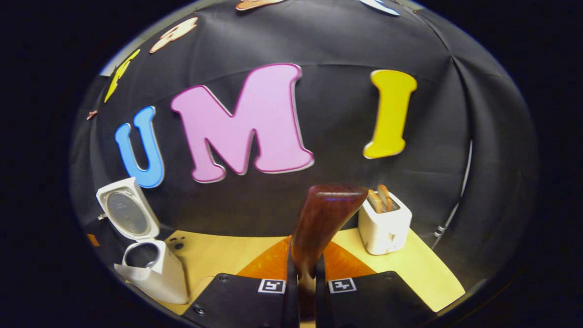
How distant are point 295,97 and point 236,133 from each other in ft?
0.563

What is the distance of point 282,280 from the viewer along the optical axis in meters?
0.062

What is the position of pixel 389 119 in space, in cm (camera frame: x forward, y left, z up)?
(36.0, -26.8, 14.2)

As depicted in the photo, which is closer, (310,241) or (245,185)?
(310,241)

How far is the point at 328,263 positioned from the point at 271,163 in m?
0.340

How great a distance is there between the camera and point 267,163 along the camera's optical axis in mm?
404

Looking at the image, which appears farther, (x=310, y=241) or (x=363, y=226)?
(x=363, y=226)

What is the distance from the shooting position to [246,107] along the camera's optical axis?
338mm

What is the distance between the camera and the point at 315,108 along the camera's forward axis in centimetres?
34.6

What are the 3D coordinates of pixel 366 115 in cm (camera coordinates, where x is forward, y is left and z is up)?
(35.6, -19.0, 14.3)

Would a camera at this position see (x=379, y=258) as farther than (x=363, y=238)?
No

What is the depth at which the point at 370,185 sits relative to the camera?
0.479m

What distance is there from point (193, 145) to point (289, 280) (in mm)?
427

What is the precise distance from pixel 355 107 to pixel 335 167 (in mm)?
195

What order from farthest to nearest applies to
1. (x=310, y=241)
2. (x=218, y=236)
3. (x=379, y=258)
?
1. (x=218, y=236)
2. (x=379, y=258)
3. (x=310, y=241)

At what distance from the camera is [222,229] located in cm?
56.1

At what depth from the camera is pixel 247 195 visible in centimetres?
46.4

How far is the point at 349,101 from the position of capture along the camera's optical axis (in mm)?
338

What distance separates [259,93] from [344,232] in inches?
23.32

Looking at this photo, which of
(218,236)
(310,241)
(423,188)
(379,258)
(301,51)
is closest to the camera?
(310,241)

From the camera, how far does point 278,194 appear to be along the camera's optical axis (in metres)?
0.470

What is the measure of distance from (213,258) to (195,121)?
55.7 centimetres

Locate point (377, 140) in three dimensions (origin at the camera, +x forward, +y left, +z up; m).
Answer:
(0.396, -0.241, 0.076)
